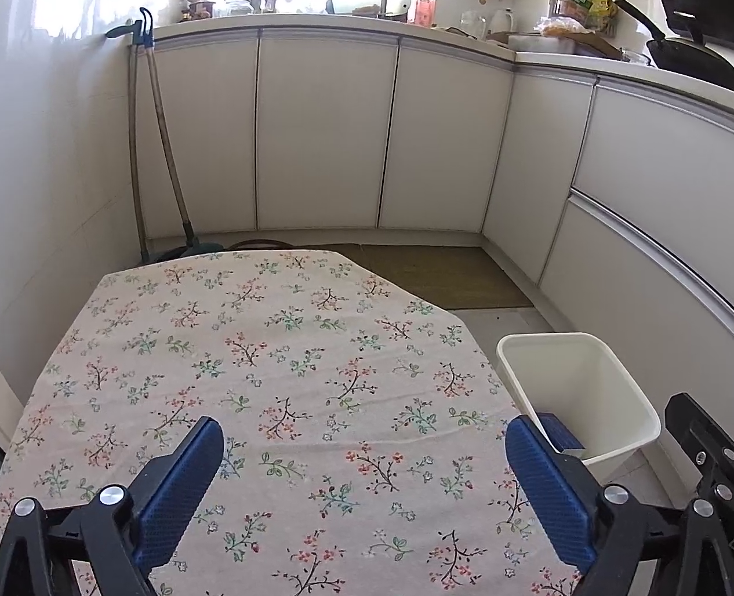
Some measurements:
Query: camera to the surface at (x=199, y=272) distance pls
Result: Close to 54.1 centimetres.
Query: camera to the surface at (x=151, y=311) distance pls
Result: Close to 46.0 centimetres.
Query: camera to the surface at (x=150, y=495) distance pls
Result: Close to 6.0 centimetres.
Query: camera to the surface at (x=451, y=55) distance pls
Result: Close to 92.2 centimetres.
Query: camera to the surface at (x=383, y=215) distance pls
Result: Close to 121.1 centimetres.
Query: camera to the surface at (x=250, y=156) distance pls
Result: Close to 99.8 centimetres.
